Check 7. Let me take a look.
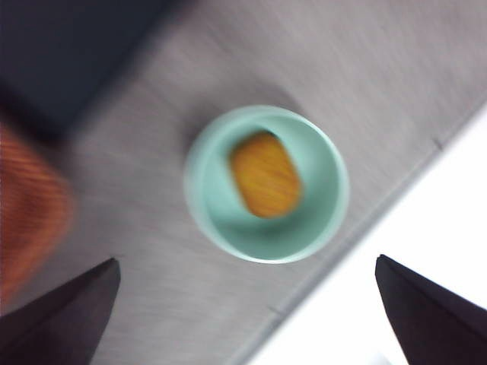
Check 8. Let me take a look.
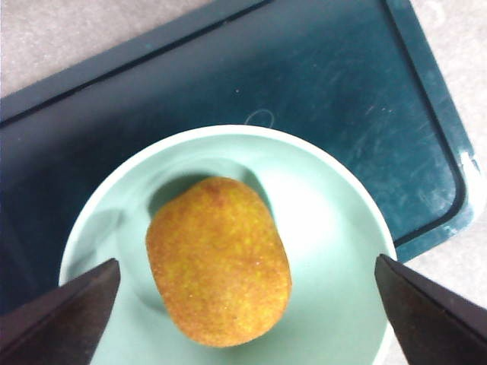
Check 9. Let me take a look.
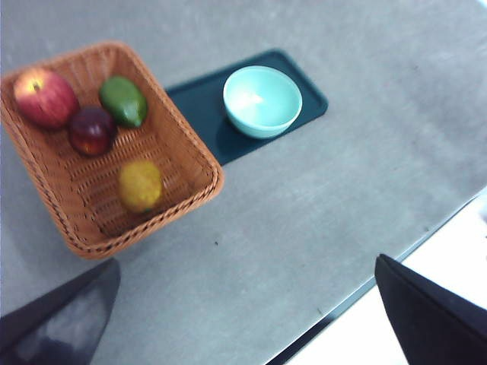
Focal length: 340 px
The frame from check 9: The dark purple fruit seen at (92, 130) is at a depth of 17 in.
